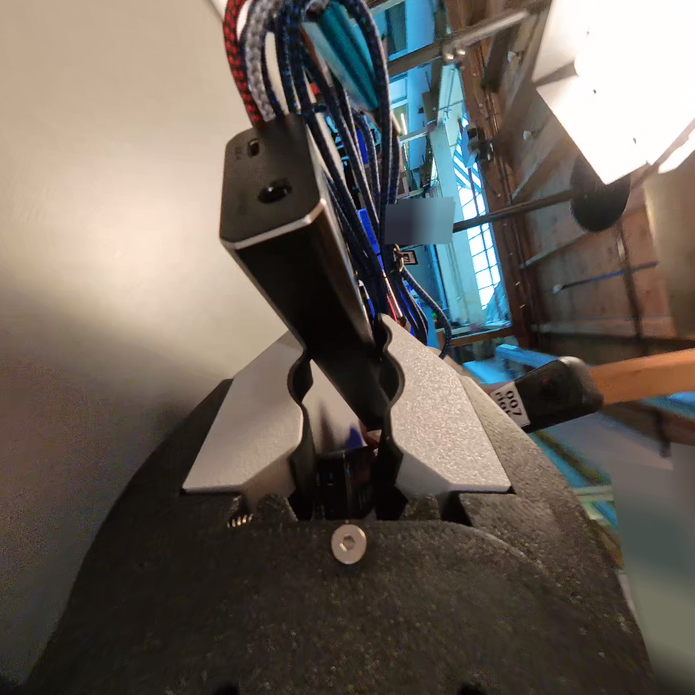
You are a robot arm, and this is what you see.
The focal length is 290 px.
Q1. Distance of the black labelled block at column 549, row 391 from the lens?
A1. Maybe 0.232 metres.

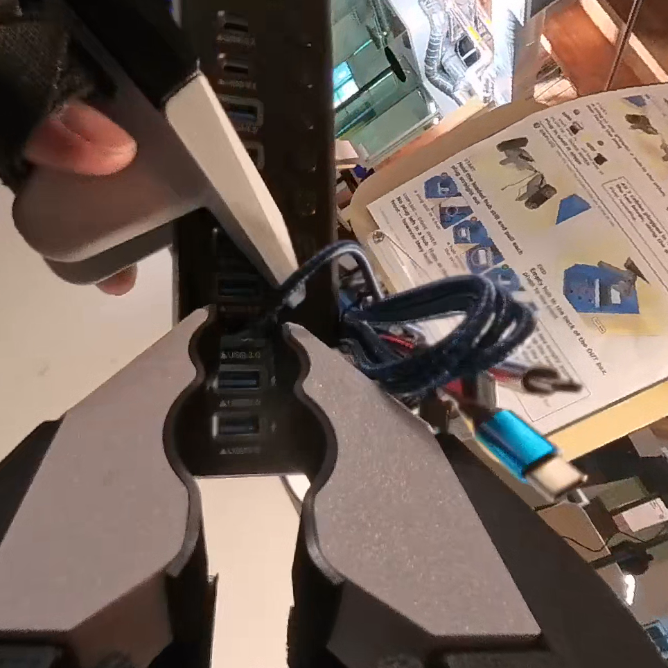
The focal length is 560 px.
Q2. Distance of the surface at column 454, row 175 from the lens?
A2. Maybe 0.600 metres.

